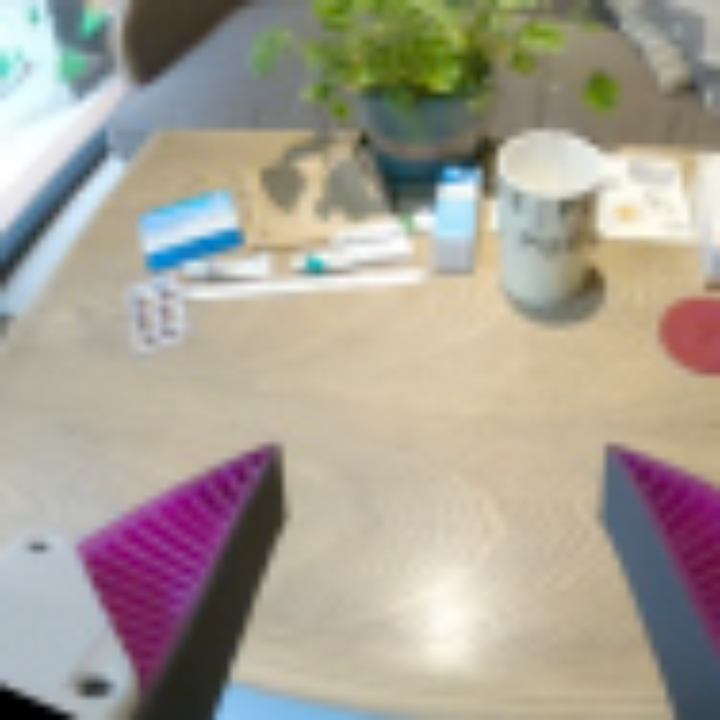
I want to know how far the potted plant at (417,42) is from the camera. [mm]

569 mm

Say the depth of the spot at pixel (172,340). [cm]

60.6 cm

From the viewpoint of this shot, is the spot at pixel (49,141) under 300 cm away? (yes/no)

Yes

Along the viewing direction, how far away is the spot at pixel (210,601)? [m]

0.105 m

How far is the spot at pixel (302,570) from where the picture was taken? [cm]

45.4 cm

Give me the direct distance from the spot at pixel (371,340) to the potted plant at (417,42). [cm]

27.9 cm

